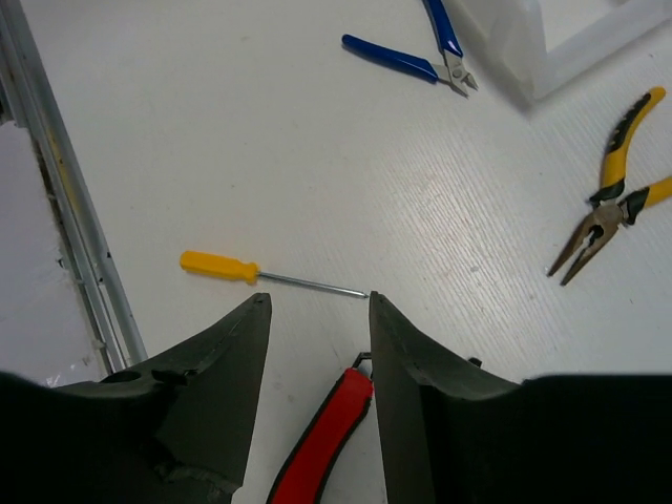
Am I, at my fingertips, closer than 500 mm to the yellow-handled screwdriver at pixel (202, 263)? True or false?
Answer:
true
